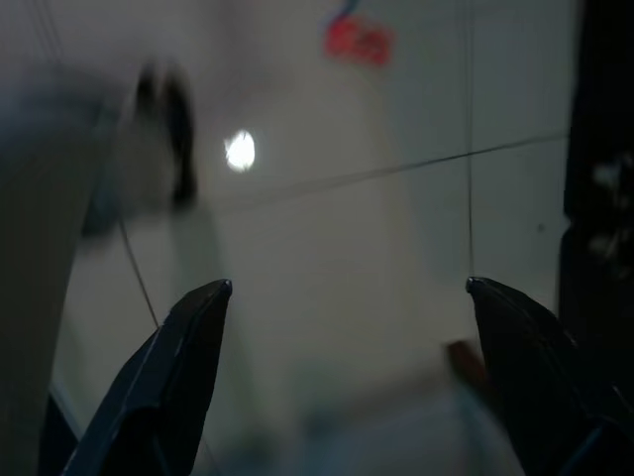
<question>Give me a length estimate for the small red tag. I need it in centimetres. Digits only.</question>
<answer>9.8</answer>
